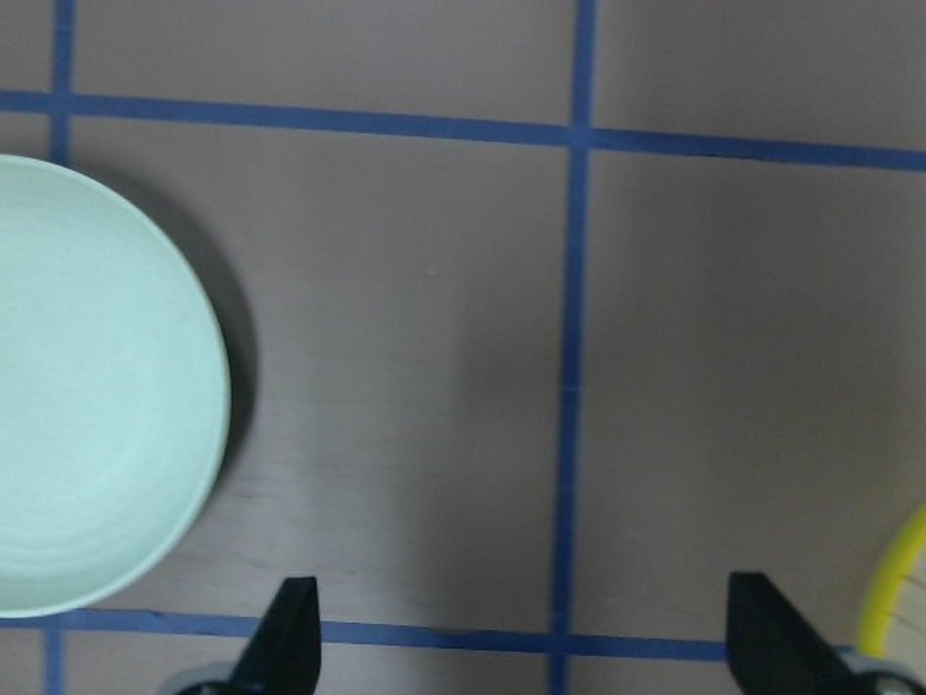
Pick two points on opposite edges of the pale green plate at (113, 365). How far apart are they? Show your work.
Real size ≈ 17.0 cm
Edge pixels: (115, 194), (115, 591)
Size in pixels = 591 - 194 = 397 px
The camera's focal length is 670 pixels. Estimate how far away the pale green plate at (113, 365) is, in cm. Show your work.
Distance from the camera = focal length * real size / size in pixels = 670 * 17.0 / 397 = 28.7 cm
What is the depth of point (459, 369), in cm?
31.5
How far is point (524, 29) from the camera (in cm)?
31.1
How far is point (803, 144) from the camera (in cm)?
31.5
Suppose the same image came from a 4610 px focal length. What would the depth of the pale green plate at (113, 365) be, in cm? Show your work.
Distance from the camera = focal length * real size / size in pixels = 4610 * 17.0 / 397 = 197.4 cm
